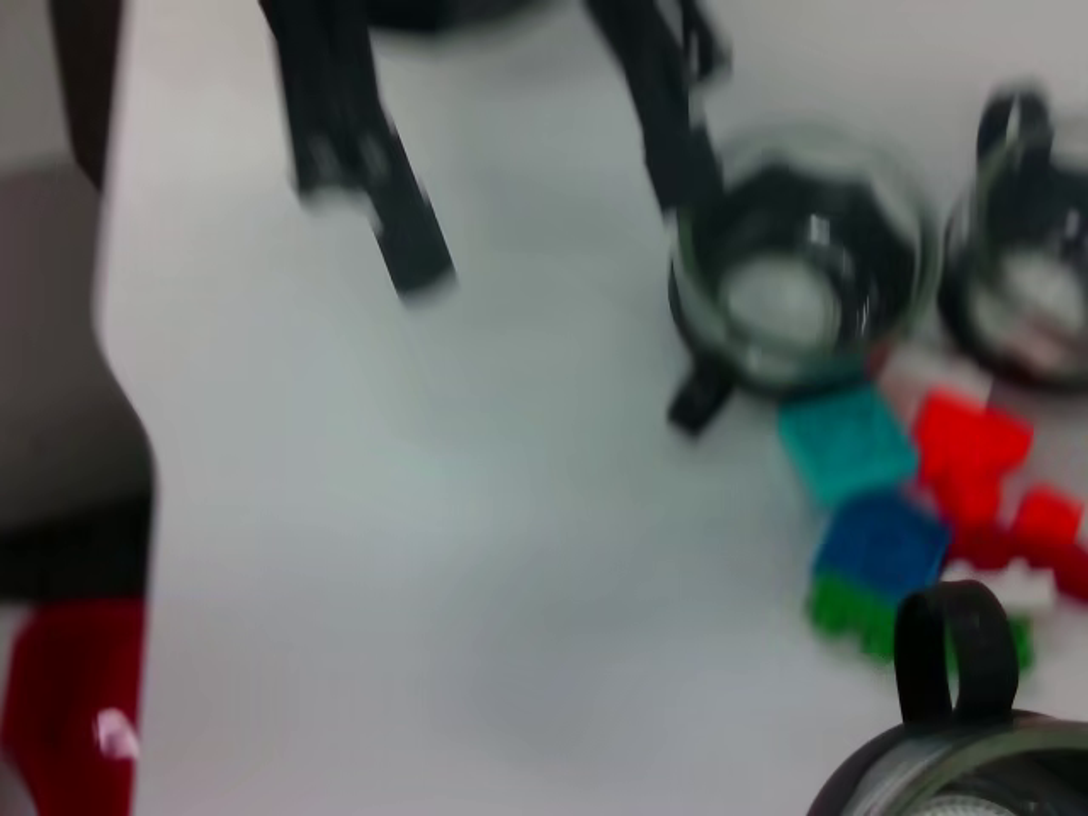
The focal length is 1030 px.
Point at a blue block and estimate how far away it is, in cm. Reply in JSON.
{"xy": [847, 446], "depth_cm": 31.1}
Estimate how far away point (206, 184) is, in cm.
35.9
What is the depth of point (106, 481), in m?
1.00
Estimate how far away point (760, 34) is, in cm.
37.4
